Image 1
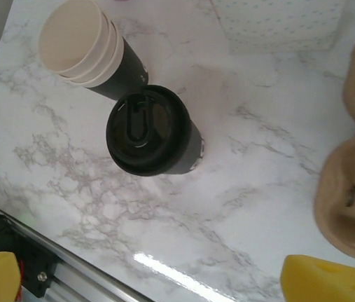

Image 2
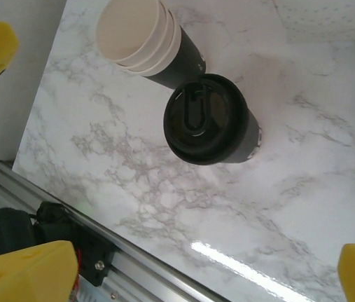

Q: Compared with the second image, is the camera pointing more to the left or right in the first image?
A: Right
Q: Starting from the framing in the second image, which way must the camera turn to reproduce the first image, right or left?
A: Right
